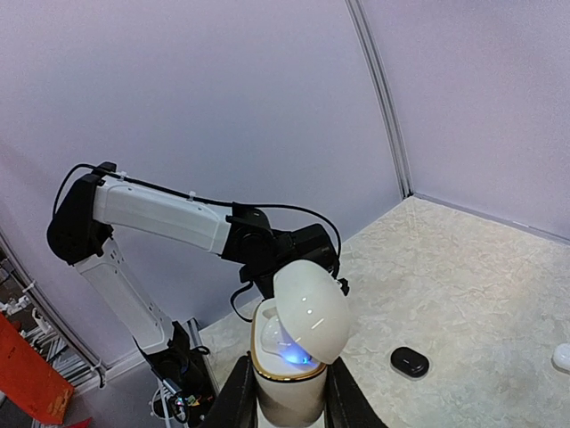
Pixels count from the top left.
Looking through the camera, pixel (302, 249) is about 41.3 centimeters away.
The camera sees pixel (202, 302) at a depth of 71.5 centimeters.
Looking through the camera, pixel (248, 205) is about 43.0 centimeters away.
